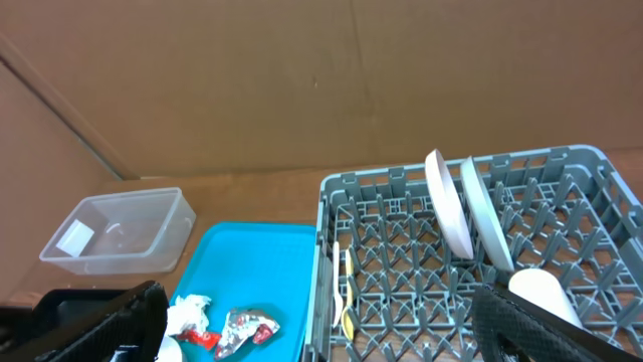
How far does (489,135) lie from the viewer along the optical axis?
26.63 inches

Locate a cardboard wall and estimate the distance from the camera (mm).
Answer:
(300,81), 668 mm

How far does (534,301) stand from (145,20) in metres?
0.800

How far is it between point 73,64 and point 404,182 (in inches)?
31.76

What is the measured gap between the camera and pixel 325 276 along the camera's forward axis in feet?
1.859

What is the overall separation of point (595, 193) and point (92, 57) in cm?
104.8

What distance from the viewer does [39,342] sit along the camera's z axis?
0.060 m

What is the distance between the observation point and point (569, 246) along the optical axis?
0.534 m

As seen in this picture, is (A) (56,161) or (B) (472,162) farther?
(A) (56,161)

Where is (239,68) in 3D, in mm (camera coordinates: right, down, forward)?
(-163, -229, 671)

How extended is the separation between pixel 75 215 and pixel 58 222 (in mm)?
180

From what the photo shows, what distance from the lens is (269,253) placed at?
0.701 m

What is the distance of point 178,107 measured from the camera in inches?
31.13

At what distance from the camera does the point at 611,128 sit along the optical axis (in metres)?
0.615

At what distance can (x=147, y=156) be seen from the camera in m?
0.971

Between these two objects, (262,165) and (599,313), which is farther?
(262,165)

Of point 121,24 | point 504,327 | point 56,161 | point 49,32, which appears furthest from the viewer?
point 56,161

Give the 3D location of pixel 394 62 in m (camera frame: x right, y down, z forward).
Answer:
(0.139, -0.215, 0.598)
